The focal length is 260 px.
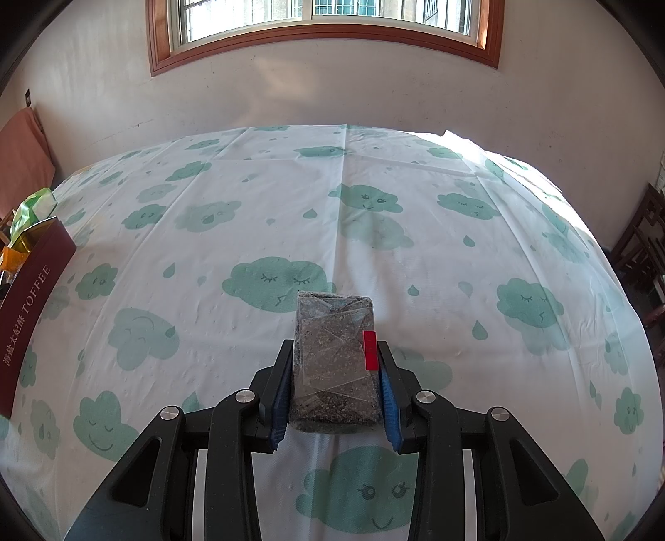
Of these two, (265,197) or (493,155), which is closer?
(265,197)

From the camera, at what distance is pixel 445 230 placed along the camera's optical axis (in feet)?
0.646

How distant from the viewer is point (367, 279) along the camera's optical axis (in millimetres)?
161

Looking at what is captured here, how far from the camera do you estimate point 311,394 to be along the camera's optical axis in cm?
9.0

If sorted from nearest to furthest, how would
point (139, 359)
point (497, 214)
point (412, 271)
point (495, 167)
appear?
point (139, 359), point (412, 271), point (497, 214), point (495, 167)

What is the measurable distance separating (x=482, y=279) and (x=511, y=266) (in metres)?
0.040

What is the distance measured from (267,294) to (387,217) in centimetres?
11.6

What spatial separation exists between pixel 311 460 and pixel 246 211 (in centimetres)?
19.4

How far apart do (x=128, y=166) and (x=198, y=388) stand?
1.574ft

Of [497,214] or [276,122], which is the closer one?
[497,214]

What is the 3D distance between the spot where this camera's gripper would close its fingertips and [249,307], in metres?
0.058

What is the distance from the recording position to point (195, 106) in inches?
33.55

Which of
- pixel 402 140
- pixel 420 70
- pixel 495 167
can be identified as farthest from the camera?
pixel 420 70

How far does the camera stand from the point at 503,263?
0.175 m

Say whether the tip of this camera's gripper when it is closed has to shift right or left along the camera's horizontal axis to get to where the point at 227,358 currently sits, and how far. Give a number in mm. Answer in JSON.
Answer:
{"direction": "left", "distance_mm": 58}

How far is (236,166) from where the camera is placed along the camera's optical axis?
0.900 ft

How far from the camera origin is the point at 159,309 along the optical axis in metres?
0.143

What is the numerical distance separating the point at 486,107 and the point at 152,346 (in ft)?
3.998

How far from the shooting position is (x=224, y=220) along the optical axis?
202 mm

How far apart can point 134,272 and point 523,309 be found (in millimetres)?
300

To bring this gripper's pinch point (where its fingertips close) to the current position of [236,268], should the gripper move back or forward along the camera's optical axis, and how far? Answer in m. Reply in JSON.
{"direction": "forward", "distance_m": 0.037}

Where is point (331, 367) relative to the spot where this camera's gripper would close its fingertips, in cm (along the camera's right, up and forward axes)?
(-0.2, 0.3, -3.2)

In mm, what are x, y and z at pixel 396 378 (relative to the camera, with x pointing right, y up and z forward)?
(23, -35, 86)

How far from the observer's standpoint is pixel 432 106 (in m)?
0.790

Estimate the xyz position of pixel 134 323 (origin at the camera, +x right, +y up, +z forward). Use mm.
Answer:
(-135, -28, 134)

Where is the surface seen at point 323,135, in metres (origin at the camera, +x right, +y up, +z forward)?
(-0.014, 0.223, 0.344)

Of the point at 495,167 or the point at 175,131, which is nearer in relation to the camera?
the point at 495,167
